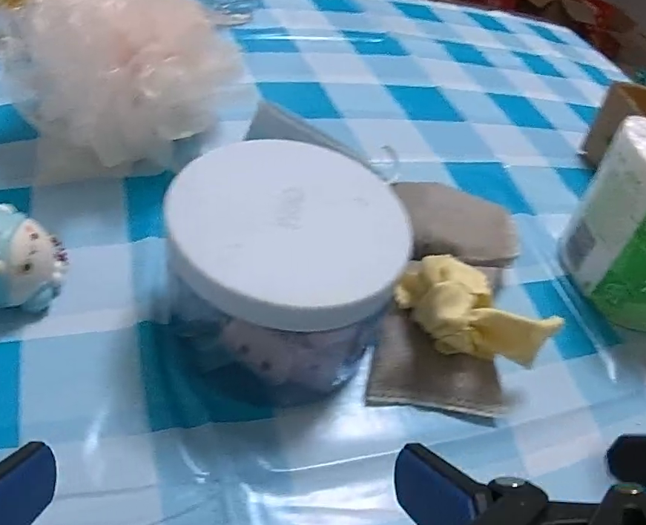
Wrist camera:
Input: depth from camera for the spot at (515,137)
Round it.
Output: roughly 0.45 m
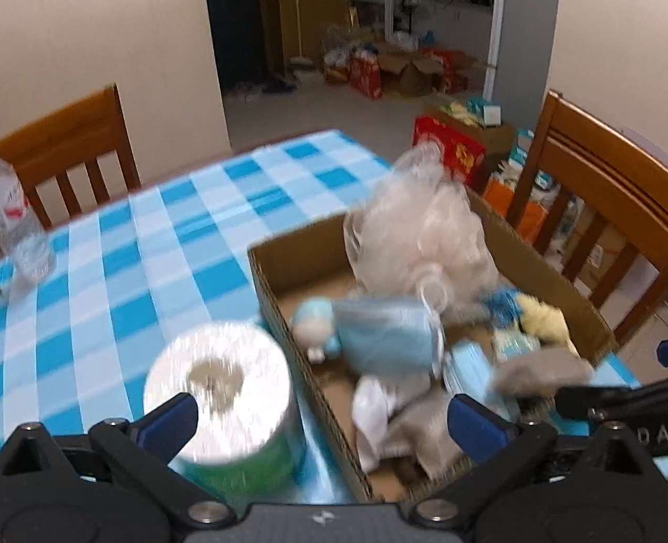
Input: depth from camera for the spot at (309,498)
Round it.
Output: roughly 0.26 m
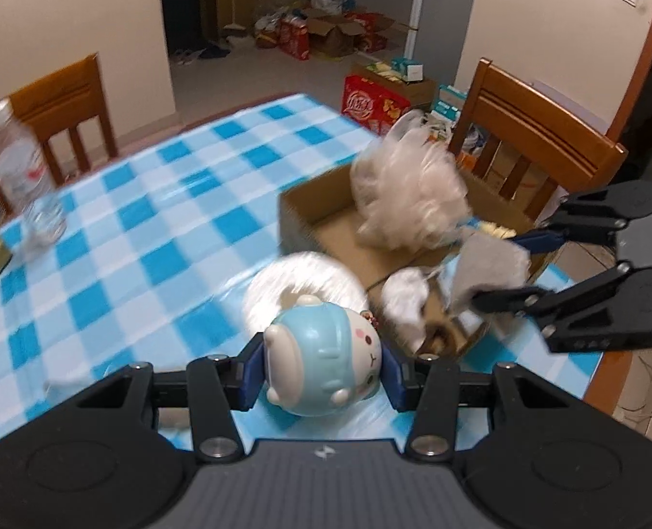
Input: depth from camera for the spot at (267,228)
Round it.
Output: roughly 0.47 m
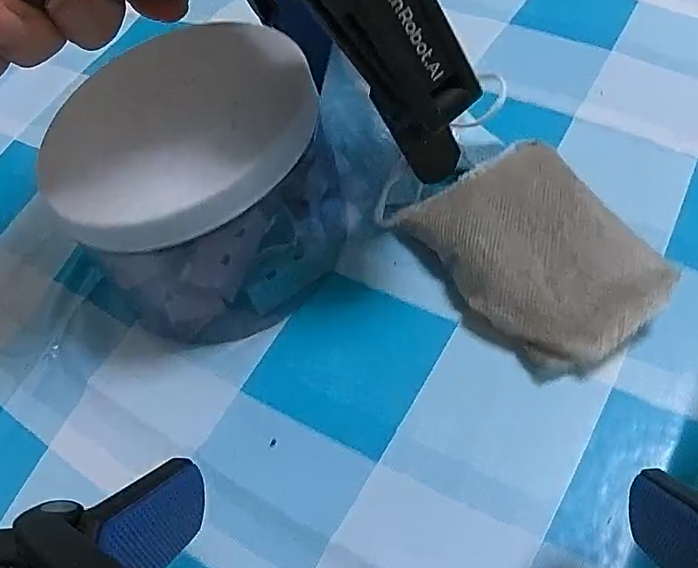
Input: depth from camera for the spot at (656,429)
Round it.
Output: roughly 0.19 m
